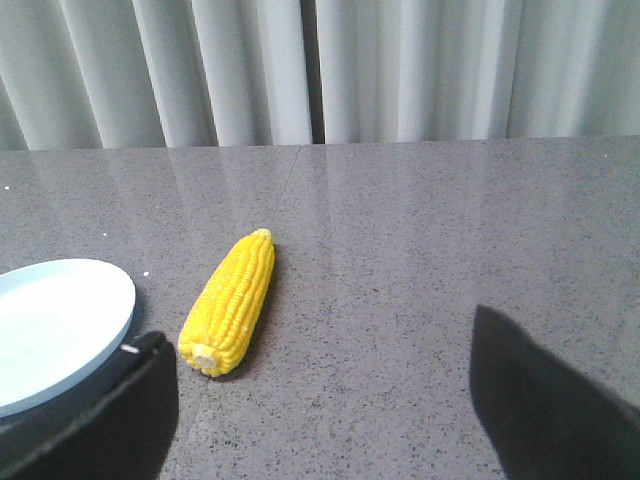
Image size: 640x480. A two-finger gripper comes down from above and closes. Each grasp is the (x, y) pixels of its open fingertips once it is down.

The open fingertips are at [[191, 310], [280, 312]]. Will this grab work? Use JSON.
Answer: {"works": true}

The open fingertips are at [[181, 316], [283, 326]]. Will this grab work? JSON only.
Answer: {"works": true}

